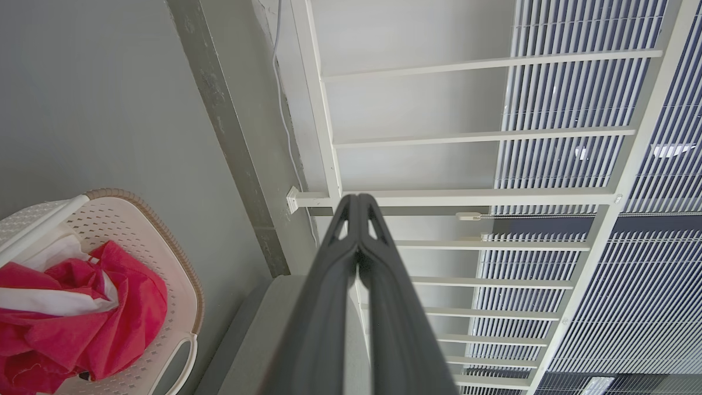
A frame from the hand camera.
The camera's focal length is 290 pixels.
* **the surface at (303, 100) depth value:** 100.8 cm.
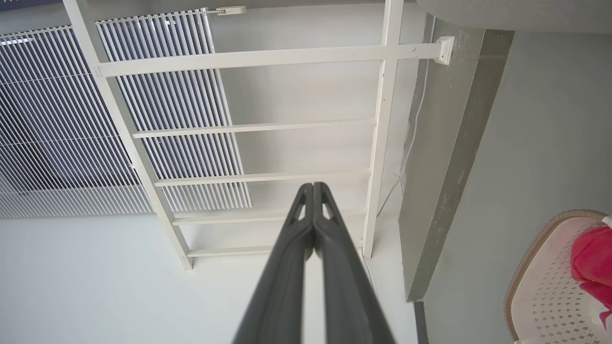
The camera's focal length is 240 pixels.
* **the surface at (503, 250) depth value:** 59.3 cm.
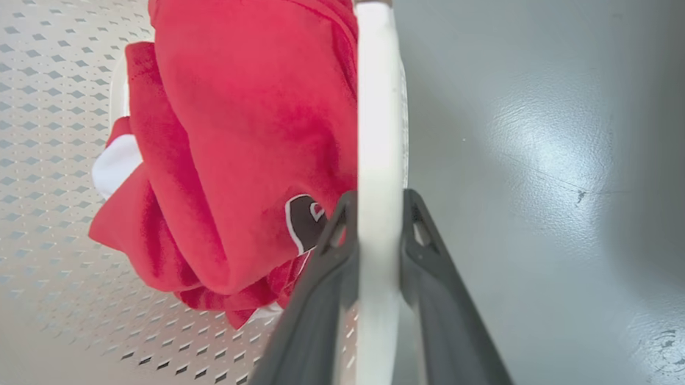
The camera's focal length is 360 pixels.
* **the surface at (569, 29) depth value:** 28.5 cm.
